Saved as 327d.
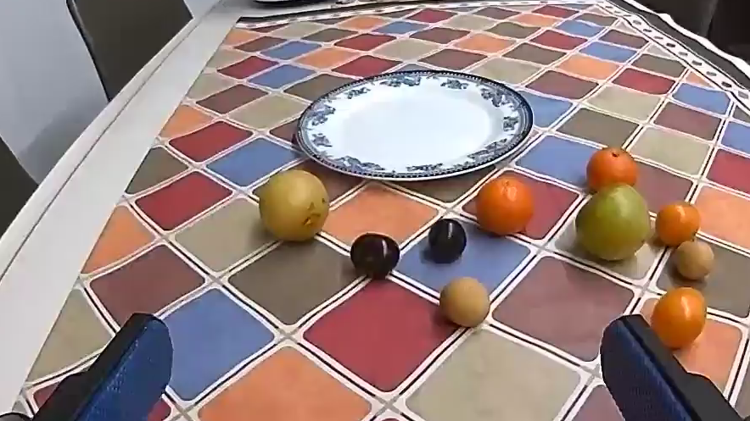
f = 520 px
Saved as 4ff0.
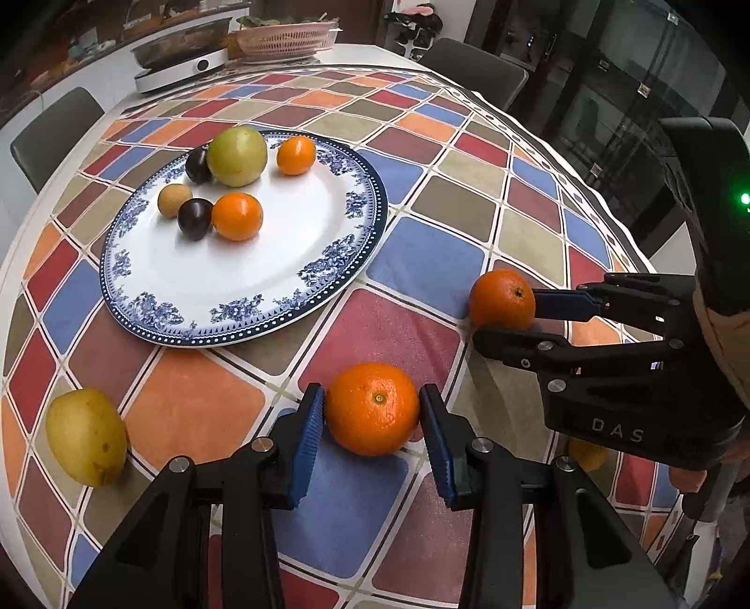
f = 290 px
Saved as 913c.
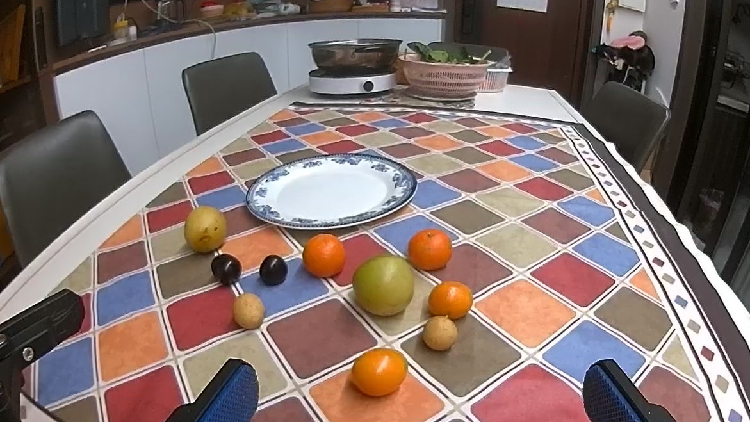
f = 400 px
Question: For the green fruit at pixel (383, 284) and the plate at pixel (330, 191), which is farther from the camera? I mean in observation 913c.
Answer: The plate

